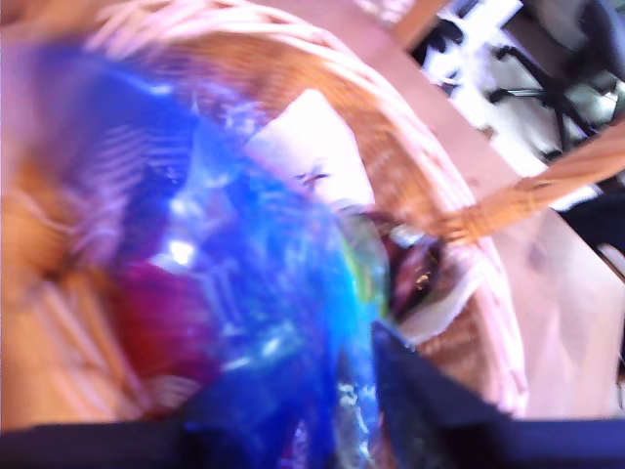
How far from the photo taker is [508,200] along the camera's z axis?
0.185 metres

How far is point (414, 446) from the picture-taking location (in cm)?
9.0

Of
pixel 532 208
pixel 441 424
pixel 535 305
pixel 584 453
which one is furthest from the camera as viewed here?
pixel 535 305

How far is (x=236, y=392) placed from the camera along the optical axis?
91 mm

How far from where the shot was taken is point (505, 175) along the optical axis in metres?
0.449

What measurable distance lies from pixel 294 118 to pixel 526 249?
32.0 centimetres

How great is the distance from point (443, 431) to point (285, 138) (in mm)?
128

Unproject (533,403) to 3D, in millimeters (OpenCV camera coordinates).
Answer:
(162, 123, 336)

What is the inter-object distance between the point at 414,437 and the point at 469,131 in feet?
1.351

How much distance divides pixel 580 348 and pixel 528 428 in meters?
0.400

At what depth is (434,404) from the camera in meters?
0.084

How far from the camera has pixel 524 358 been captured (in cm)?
35.1

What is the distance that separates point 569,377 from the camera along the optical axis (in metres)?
0.369

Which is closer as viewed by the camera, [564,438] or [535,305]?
[564,438]

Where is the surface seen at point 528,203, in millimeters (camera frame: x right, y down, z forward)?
(85, -15, 179)

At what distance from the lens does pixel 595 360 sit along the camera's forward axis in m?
0.396

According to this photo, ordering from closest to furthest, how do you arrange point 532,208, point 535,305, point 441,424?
point 441,424, point 532,208, point 535,305

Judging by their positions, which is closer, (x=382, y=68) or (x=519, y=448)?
(x=519, y=448)

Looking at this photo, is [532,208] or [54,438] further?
[532,208]

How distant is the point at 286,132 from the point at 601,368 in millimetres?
377

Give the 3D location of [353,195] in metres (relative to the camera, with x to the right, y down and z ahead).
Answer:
(0.013, -0.017, 0.175)

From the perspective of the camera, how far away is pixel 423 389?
0.089 m
